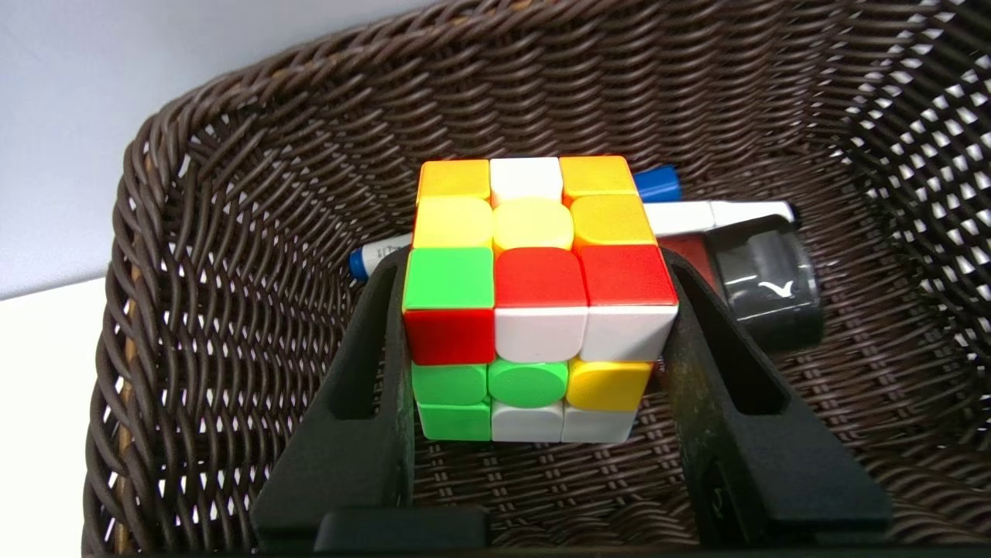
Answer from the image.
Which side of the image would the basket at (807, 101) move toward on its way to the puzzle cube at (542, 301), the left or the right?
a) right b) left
b
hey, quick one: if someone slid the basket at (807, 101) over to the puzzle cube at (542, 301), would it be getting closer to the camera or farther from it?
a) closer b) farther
a
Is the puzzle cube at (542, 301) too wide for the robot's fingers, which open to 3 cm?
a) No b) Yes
b
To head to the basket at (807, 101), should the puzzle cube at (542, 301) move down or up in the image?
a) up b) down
a
